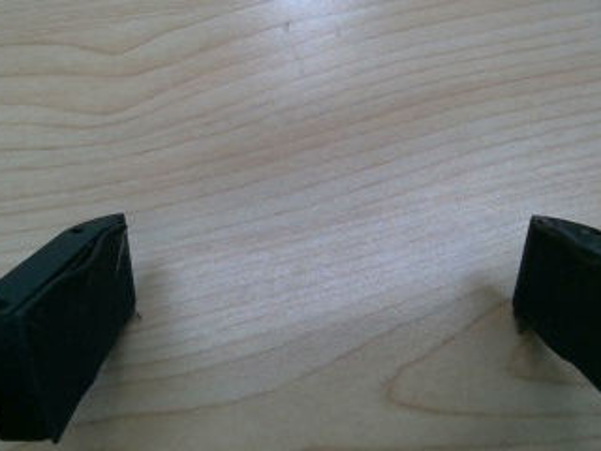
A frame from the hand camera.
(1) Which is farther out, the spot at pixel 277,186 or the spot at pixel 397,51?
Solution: spot at pixel 397,51
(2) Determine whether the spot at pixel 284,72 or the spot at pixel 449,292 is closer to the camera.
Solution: spot at pixel 449,292
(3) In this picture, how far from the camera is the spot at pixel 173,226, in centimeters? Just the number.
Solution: 10.5
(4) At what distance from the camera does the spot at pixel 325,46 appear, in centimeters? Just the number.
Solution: 13.4
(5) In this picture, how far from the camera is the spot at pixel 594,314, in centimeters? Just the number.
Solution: 7.1
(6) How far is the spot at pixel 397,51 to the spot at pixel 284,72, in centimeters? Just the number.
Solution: 3.8
